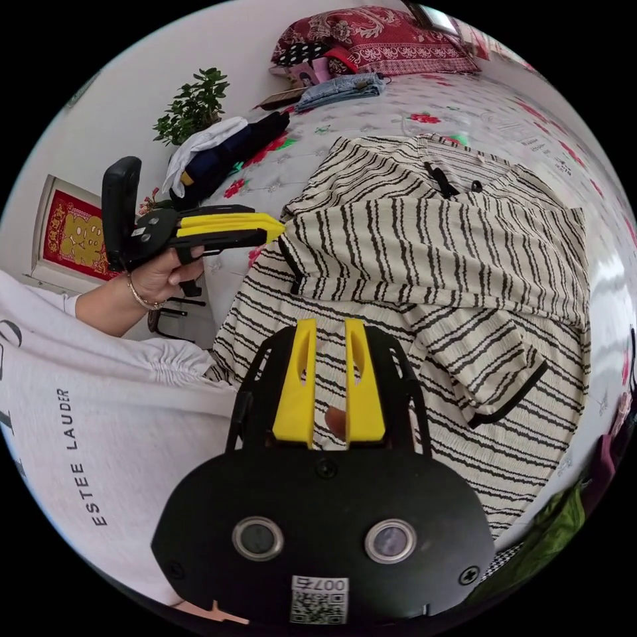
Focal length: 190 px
Prompt: Between the point at (289, 271) and the point at (297, 413), which is at greater depth? Return JSON.
Response: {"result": "point at (289, 271)"}

Prompt: Looking at this photo, would you say the point at (201, 301) is nearer to the camera than the point at (411, 296)? Return JSON.
Response: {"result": false}

Prompt: Next, the distance between the point at (441, 335) and the point at (281, 267). Give it in inches. Return JSON.
Response: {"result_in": 11.5}

Prompt: Distance, the point at (297, 413) to the point at (289, 271), in inches? Return JSON.
Response: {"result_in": 11.8}

Prompt: Report the point-to-point distance between the point at (419, 370) and the point at (411, 296). Give it in inches. Return JSON.
Response: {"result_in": 3.9}

